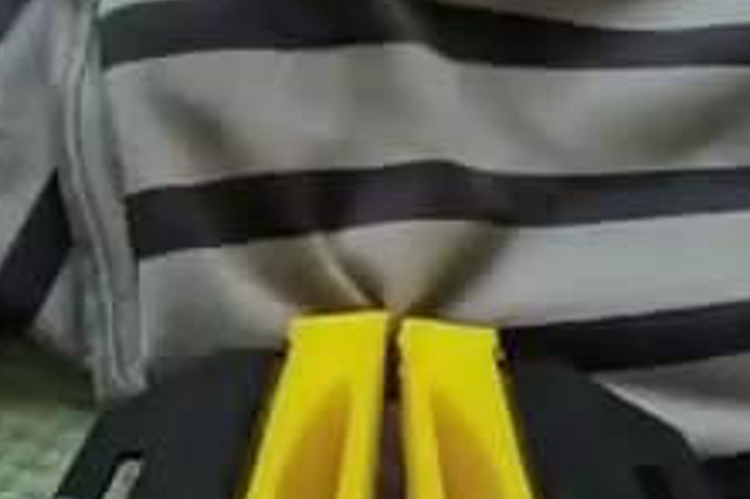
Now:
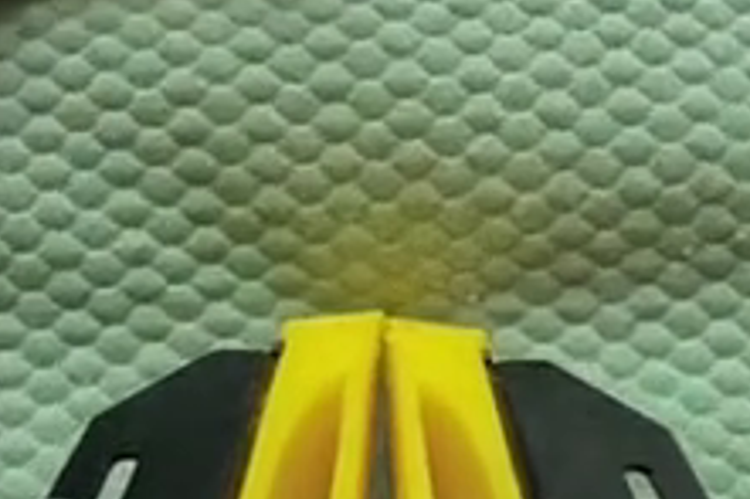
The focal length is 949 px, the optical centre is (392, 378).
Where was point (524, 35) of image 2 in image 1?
hidden
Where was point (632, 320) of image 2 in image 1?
out of view
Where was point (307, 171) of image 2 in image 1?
out of view
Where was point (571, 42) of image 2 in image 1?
hidden
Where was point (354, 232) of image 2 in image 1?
out of view
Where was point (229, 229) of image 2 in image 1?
out of view
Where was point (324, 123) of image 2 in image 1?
out of view
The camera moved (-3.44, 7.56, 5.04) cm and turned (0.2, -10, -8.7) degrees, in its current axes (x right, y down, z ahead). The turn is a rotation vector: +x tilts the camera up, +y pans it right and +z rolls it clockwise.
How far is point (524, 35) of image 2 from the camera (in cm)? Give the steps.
Match in image 1: hidden, so can't triangulate
Depth by eye ≈ 16.1 cm
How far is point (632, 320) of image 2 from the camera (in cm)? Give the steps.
Match in image 1: out of view, so can't triangulate
Depth by eye ≈ 16.3 cm
